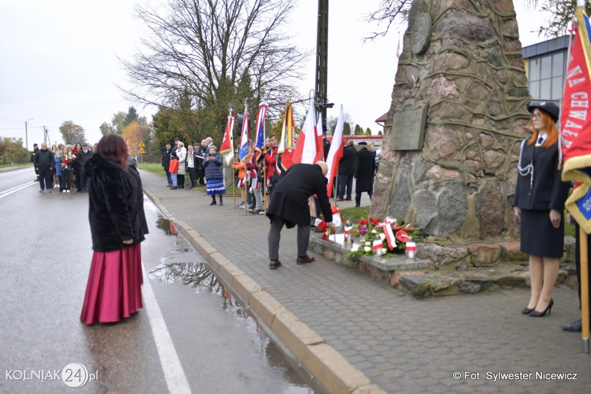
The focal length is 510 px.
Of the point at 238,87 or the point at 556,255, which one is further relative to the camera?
the point at 238,87

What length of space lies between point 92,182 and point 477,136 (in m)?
4.94

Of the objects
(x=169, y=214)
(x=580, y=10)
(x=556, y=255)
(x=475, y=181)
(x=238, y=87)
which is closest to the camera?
(x=580, y=10)

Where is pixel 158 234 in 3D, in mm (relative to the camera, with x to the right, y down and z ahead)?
(-3065, 833, 11508)

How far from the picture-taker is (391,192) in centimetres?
790

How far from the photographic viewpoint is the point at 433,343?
4.51m

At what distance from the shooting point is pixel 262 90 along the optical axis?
26141 millimetres

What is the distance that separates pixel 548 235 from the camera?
501 cm

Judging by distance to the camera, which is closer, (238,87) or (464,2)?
(464,2)

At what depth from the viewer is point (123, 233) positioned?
17.7ft

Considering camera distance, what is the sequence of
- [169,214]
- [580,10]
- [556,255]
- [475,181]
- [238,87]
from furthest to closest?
[238,87], [169,214], [475,181], [556,255], [580,10]

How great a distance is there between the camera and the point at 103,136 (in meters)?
5.41

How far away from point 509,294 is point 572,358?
197cm

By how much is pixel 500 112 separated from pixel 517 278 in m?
2.35

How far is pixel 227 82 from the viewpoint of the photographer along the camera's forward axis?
2752 cm

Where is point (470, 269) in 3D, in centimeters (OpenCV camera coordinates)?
(225, 93, 662)

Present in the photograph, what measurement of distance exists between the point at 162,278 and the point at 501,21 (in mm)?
6089

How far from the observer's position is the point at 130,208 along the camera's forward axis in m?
5.57

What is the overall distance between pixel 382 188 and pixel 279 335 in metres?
3.72

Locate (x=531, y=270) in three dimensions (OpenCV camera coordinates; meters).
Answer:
(2.43, 0.75, 5.29)

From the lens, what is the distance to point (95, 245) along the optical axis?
5.38m

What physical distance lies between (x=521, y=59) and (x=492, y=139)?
51.5 inches

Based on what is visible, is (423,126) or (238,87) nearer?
(423,126)
